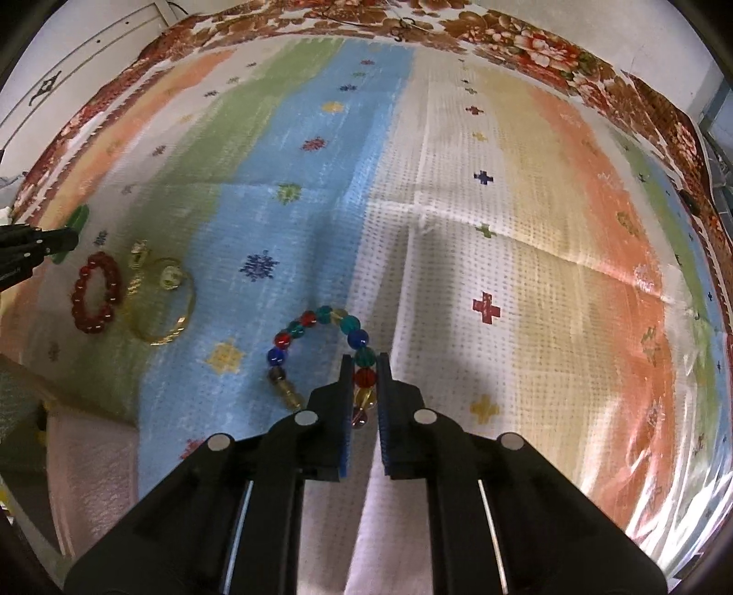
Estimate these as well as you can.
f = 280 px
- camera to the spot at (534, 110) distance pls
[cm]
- 27.7 cm.
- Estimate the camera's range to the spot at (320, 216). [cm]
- 17.9 cm.
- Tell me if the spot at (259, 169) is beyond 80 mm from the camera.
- Yes.
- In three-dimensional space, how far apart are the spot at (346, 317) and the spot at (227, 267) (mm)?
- 87 mm.
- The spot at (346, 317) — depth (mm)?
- 140 mm.
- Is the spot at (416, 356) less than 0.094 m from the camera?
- No.
